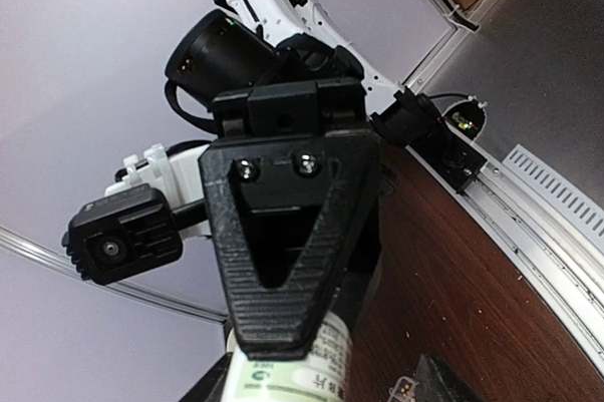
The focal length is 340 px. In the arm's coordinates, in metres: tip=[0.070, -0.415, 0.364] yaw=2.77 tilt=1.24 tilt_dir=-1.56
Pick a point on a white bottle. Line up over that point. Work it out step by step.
White bottle: at (266, 393)
Where the gripper would land: (567, 371)
Offset right in the picture ≈ 0.018 m, after correcting for the viewing angle (in raw pixels, the point is left of the landing spot)
Offset up in the picture ≈ -0.009 m
Picture right, in the arm's axes = (cos(yaw), sin(yaw)) = (cos(2.77), sin(2.77)) = (-0.932, 0.363)
Picture up, in the arm's axes = (-sin(yaw), cos(yaw)) = (-0.363, -0.932)
Move = offset right * picture right + offset up * picture up = 0.018 * (-0.932, 0.363) + (-0.009) * (-0.363, -0.932) = (-0.014, 0.015) m
New position = tip + move = (0.070, -0.415) + (-0.014, 0.015) = (0.056, -0.400) m
Distance to move = sqrt((-0.014)^2 + 0.015^2) = 0.021 m
Lined up before the move (within 0.02 m)? 0.021 >= 0.02, so no
